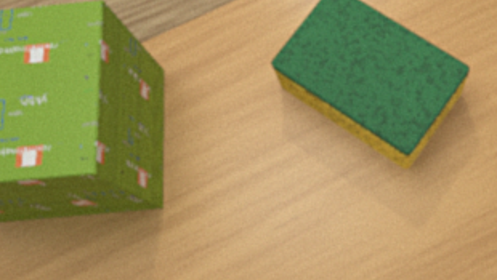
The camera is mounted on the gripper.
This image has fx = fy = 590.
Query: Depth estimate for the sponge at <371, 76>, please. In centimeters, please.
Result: 33.8cm
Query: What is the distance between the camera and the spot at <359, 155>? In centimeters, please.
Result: 36.4cm
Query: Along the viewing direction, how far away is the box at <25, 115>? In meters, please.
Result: 0.316m
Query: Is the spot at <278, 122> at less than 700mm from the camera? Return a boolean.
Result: true
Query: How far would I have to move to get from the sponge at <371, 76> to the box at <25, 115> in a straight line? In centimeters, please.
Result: 18.3cm
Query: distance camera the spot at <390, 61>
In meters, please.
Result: 0.338m
